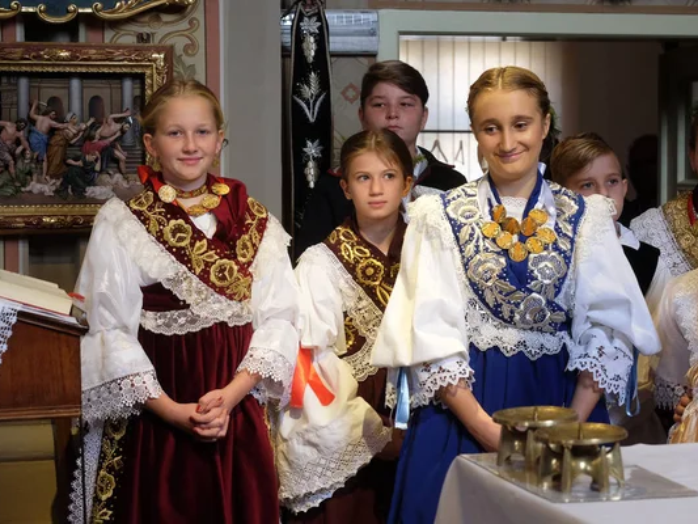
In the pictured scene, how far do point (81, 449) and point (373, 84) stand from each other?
5.41 feet

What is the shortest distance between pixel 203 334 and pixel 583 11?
355cm

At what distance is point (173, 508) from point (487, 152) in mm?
1263

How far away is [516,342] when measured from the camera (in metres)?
2.84

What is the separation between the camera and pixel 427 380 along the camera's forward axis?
2.76 m

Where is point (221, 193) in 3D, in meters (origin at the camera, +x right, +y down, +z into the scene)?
(-0.36, -0.19, 3.24)

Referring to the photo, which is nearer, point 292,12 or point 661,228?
point 661,228

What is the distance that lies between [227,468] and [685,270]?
5.01ft

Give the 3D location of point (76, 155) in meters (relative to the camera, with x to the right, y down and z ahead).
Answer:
(-1.05, -0.41, 4.39)

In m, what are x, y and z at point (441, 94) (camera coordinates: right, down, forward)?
(0.74, -1.33, 9.06)

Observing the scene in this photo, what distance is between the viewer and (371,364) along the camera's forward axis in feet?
10.3

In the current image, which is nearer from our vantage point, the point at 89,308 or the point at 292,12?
the point at 89,308

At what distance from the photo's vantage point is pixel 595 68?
932cm

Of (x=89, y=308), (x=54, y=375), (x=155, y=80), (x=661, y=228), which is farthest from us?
(x=155, y=80)

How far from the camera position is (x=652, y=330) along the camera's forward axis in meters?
2.90

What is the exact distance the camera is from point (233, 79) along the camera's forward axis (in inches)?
173

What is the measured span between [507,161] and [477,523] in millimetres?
1189

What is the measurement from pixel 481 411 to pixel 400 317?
31 centimetres

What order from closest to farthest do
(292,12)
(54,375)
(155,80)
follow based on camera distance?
(54,375), (155,80), (292,12)

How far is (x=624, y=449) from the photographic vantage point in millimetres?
2016

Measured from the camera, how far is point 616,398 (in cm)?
293

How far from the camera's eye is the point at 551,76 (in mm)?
9347

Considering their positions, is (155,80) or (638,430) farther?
(155,80)
